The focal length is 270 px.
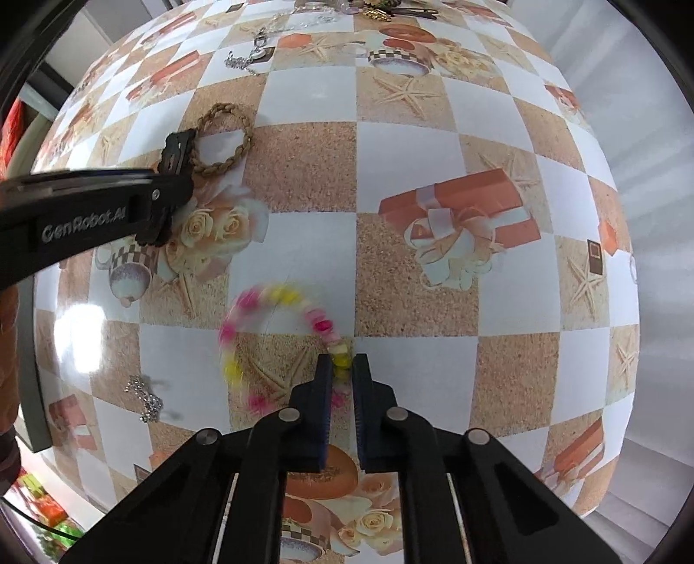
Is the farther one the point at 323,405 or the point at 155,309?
the point at 155,309

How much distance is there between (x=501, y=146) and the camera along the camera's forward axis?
13.7cm

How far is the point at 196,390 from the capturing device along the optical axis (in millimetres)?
129

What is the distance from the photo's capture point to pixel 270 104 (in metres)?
0.14

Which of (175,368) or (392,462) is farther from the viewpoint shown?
(175,368)

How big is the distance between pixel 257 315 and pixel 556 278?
18.1 centimetres

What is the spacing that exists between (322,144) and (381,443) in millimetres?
151

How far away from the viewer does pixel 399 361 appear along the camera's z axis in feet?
0.42

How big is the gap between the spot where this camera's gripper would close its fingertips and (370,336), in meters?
0.02

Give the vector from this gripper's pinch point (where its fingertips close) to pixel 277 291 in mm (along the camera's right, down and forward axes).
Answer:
(-33, -39, 3)

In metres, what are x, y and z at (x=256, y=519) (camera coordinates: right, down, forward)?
(-0.018, 0.047, 0.039)

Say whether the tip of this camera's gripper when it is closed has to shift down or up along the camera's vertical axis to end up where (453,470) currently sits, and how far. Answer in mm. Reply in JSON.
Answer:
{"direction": "down", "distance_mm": 17}

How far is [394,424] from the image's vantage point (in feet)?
0.24

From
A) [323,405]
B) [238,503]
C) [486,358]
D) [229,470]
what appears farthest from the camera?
[486,358]

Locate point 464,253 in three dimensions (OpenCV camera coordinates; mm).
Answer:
(67, -23, 132)

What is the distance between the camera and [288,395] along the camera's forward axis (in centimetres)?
12.8

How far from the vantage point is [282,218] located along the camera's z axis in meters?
0.14

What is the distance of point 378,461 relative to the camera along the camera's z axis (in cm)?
6.5

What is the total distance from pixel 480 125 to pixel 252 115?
156 mm

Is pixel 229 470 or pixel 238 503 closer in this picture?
pixel 238 503

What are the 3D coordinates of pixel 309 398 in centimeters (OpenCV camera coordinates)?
(-1.1, 3.6, 9.0)

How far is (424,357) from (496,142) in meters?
0.15

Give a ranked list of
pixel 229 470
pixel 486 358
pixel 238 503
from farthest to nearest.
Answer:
pixel 486 358, pixel 229 470, pixel 238 503

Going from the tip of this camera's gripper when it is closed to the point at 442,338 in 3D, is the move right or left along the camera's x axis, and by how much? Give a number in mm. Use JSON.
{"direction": "right", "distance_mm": 51}

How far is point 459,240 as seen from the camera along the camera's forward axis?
133 millimetres

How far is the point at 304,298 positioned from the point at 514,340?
0.12 meters

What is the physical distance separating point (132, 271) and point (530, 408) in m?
0.27
